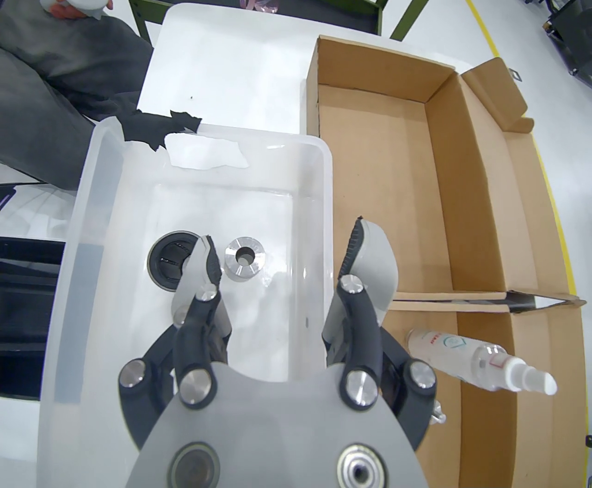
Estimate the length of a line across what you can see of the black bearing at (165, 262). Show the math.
Actual size ~ 4.7 cm
Edge pixels: (156, 285), (179, 231)
Size in the image = sqrt((179 - 156)**2 + (285 - 231)**2) = 59 px
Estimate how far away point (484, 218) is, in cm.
25.6
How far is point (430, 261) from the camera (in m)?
0.29
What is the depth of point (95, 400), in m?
0.20
